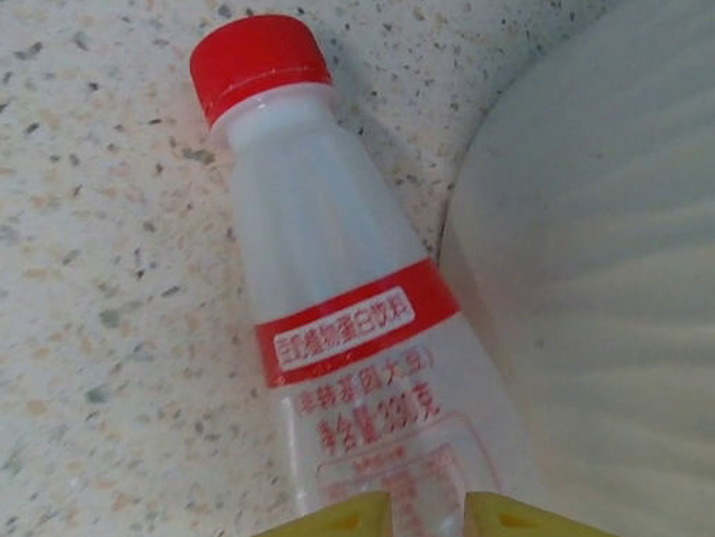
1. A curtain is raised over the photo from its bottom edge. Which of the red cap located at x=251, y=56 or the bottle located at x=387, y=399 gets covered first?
the bottle
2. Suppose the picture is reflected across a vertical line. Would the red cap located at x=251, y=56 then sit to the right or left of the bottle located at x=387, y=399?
right
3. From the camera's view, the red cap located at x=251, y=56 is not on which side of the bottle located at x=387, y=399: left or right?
right
